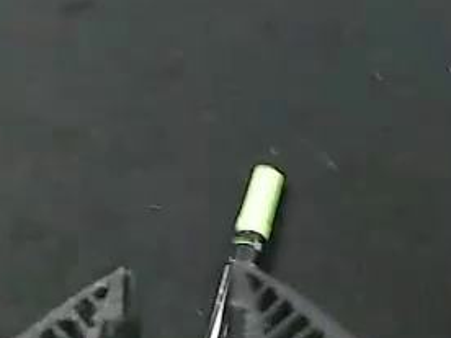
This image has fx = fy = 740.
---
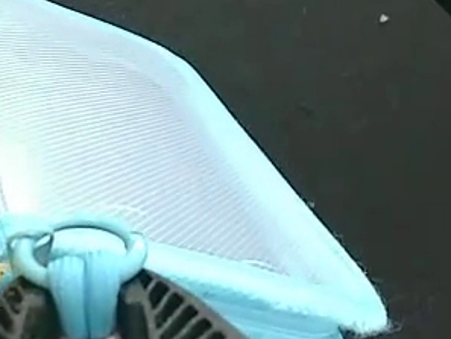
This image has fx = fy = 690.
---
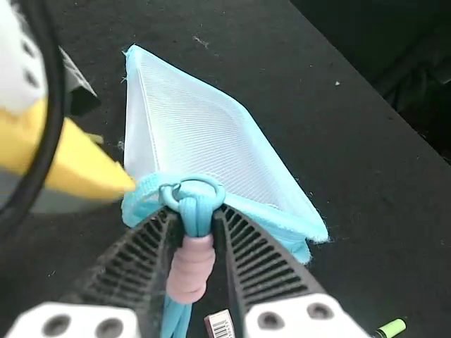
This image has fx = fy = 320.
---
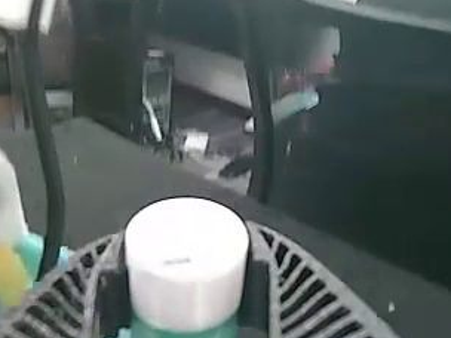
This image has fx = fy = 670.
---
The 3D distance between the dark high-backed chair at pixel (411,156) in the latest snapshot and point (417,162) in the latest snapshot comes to 0.9 cm.
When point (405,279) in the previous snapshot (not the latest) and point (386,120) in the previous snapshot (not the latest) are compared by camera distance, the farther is point (386,120) in the previous snapshot (not the latest).
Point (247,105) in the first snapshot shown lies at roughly 27.7 cm from the camera.
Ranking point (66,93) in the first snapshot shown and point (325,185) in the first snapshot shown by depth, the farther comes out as point (66,93) in the first snapshot shown.
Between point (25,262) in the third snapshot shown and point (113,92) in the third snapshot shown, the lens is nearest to point (25,262) in the third snapshot shown.
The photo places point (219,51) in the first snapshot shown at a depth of 29.2 cm.
